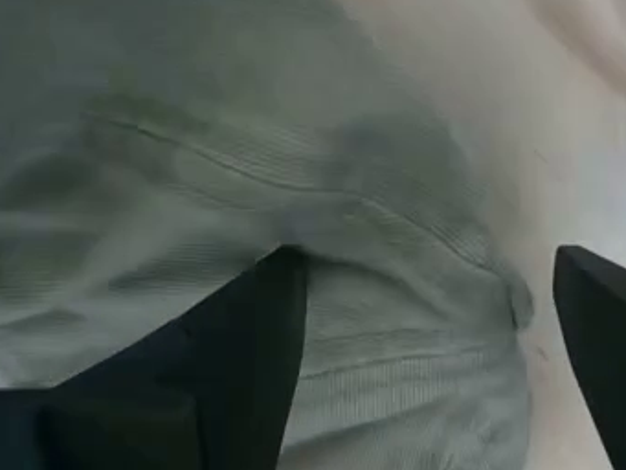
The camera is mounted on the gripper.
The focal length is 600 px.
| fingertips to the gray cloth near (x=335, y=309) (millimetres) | 25 |
